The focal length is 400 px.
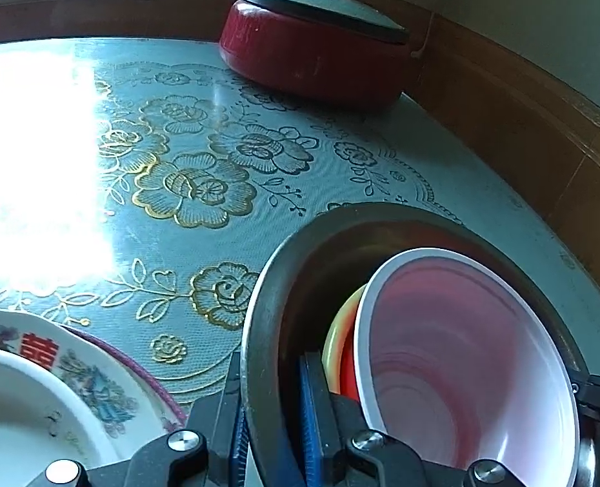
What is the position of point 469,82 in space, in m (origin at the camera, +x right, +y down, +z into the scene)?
(0.677, -0.639, 1.378)

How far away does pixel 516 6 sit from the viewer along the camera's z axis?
3.620ft

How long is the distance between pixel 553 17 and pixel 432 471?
4.885 ft

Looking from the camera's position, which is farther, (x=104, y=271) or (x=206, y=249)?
(x=206, y=249)

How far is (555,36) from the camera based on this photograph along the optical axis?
0.998 m

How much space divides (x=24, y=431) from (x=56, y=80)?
529 mm

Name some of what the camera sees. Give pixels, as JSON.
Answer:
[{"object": "metal bowl", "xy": [277, 260]}]

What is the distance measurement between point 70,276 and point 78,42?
630mm

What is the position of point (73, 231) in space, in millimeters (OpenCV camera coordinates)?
(-181, -11, 281)

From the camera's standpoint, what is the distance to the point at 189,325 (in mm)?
252

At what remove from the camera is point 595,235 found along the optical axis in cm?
97.1

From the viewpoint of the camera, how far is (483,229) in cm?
46.2

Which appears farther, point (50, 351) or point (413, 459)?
point (50, 351)

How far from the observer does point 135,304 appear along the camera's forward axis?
251 millimetres

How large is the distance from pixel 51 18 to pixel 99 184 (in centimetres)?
117.6

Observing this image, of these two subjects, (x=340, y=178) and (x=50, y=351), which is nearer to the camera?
(x=50, y=351)

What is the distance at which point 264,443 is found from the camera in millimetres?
88

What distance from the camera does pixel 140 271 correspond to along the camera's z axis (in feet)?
0.898
